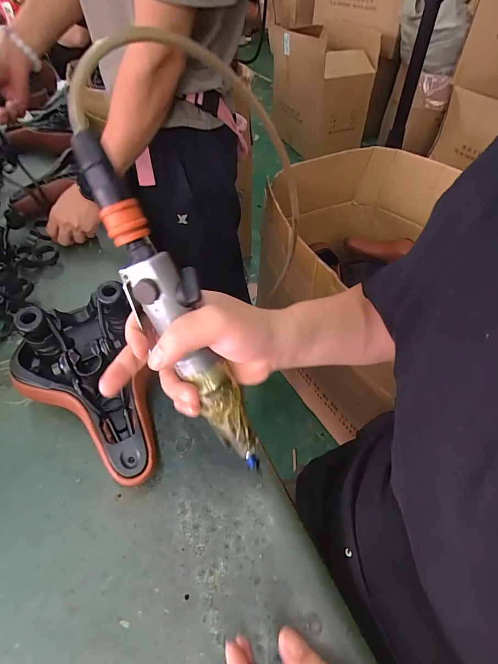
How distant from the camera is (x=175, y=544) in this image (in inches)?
13.38

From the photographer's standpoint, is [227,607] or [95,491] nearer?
[227,607]

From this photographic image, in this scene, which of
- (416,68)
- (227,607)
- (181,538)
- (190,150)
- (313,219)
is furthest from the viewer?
(416,68)

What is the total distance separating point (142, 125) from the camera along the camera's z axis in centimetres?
51.7

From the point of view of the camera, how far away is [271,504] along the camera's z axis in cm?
36.2

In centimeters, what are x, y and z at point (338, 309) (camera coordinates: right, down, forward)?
(9.2, -2.3, 34.5)

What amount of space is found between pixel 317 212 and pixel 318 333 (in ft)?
3.078

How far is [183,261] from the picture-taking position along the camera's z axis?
791mm

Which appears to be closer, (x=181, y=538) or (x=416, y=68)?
(x=181, y=538)

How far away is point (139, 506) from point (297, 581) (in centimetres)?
17.6

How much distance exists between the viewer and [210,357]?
0.275 m

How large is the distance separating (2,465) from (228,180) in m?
0.629

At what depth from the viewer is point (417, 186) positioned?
44.15 inches

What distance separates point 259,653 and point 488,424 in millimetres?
280

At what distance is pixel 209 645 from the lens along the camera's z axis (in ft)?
0.962

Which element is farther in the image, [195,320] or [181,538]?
[181,538]

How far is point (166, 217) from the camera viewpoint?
0.706m

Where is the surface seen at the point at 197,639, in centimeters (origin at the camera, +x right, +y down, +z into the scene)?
(-4.5, 27.1, 29.5)

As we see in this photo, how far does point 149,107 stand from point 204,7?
137 millimetres

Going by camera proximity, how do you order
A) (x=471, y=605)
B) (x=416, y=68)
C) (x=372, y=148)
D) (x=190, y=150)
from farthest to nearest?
(x=416, y=68), (x=372, y=148), (x=190, y=150), (x=471, y=605)

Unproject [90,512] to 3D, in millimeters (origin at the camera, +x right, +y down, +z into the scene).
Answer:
(-170, 193, 359)

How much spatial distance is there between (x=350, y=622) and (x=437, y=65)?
2.675 metres

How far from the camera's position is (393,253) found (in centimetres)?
108.6
